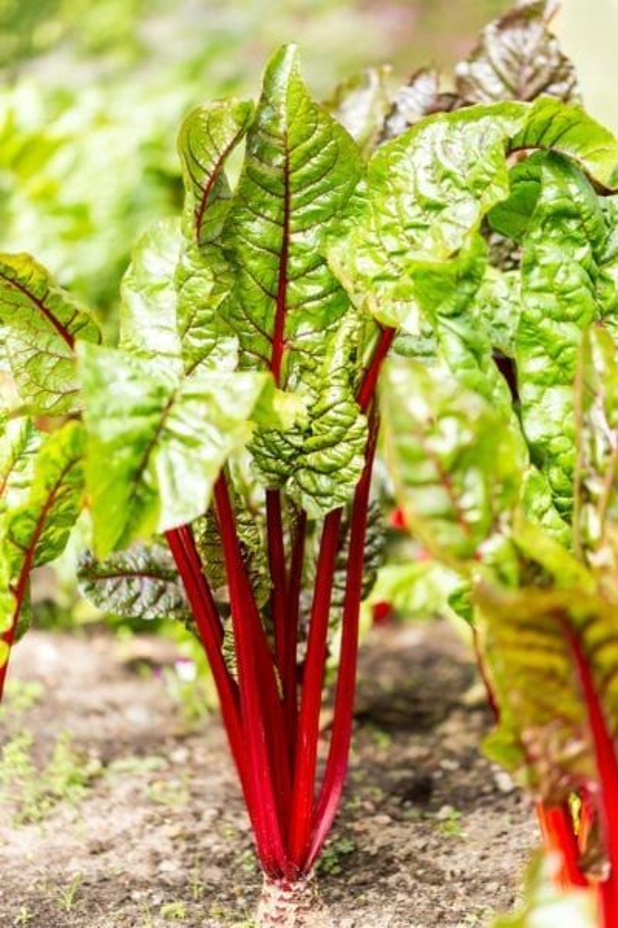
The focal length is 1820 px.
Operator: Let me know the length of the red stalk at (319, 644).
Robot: approximately 34.4 centimeters
